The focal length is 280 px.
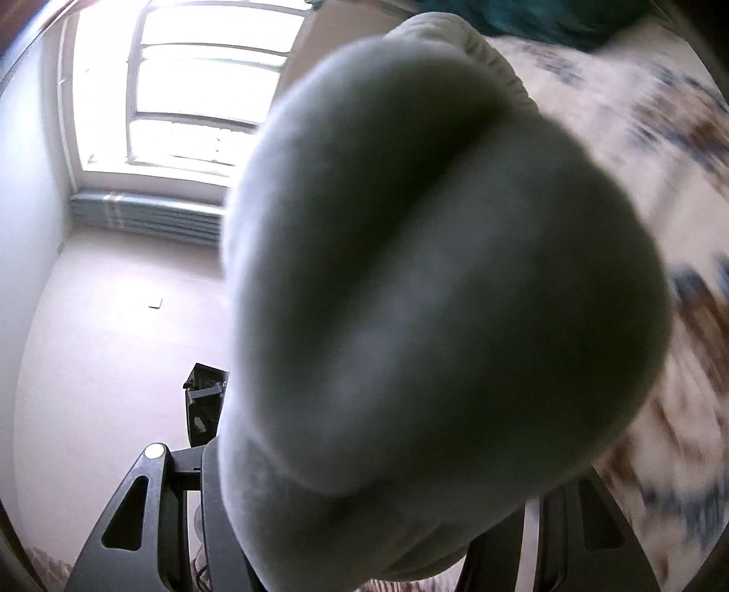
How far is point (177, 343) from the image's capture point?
160.4 centimetres

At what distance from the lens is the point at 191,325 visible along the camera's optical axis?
170.8 centimetres

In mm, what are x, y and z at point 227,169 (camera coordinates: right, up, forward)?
(-1017, 1026, 1702)

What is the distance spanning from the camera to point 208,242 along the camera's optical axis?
1.868 m

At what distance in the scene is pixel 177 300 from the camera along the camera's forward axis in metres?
1.738

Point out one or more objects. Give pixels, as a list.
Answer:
- window (191, 82)
- grey radiator (146, 219)

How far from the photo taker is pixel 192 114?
120.3 centimetres

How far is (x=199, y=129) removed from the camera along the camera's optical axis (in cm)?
136.0

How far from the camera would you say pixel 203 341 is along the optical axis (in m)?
1.699

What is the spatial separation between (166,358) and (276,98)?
68.53 inches

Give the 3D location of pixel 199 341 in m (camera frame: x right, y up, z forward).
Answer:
(-1.143, -0.230, 1.690)

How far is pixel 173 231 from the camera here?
175.0 centimetres
